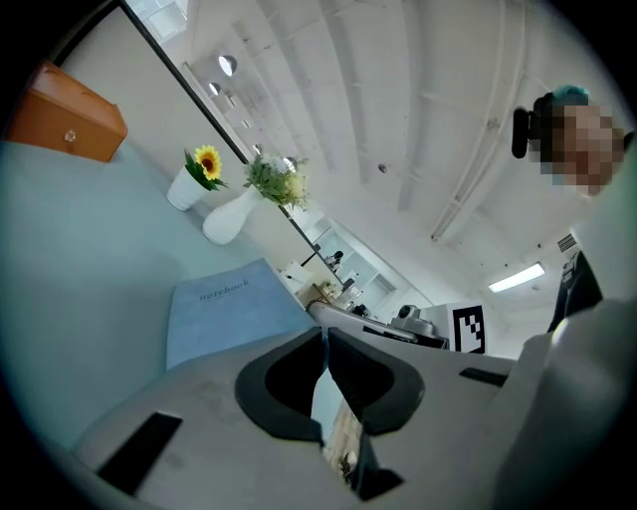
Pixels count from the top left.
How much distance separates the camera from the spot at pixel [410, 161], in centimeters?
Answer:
Roughly 249.4 cm from the viewpoint.
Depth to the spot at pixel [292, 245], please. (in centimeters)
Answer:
Depth: 109.9 cm.
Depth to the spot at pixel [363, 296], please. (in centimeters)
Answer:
Looks like 476.7 cm.
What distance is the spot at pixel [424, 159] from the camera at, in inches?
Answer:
88.5 in, roughly.
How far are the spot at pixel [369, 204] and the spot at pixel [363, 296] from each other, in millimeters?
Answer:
Approximately 2904 mm.
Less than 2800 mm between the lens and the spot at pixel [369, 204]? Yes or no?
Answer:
no
